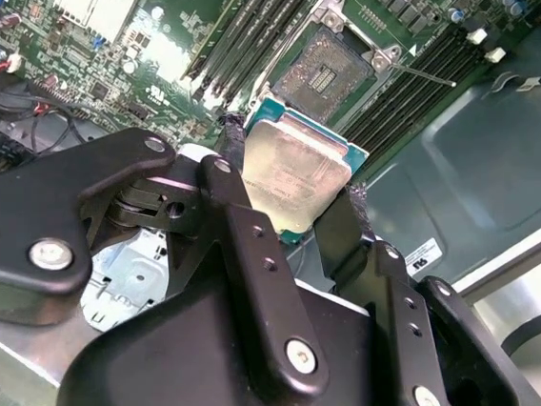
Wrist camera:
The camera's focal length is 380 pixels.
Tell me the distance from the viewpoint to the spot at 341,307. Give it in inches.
roughly 3.6 in
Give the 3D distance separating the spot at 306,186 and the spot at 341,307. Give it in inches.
roughly 2.5 in
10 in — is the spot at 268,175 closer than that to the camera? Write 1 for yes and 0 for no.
1
